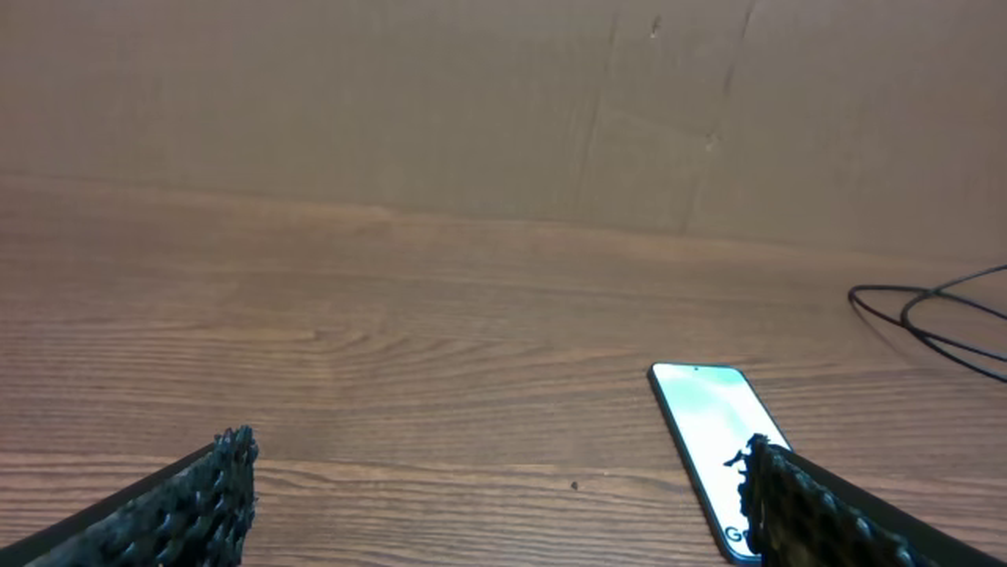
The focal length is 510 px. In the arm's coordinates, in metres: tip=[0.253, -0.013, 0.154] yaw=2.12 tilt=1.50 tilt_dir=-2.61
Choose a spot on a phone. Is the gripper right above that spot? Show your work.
Phone: at (711, 403)
Going straight down, the gripper lands: below the picture
Gap right in the picture ~ 0.173 m
Gap up in the picture ~ 0.205 m
Picture right, in the arm's axes = (cos(yaw), sin(yaw)) = (cos(2.12), sin(2.12)) = (-0.522, 0.853)
Picture up, in the arm's axes = (-sin(yaw), cos(yaw)) = (-0.853, -0.522)
Move = gap right * picture right + gap up * picture up = 0.173 * (-0.522, 0.853) + 0.205 * (-0.853, -0.522) = (-0.265, 0.041) m
Target = tip + move = (0.253, -0.013) + (-0.265, 0.041) = (-0.012, 0.028) m
Distance to move = sqrt((-0.265)**2 + 0.041**2) = 0.268 m
Lined up (within 0.02 m)? 0.268 >= 0.02, so no
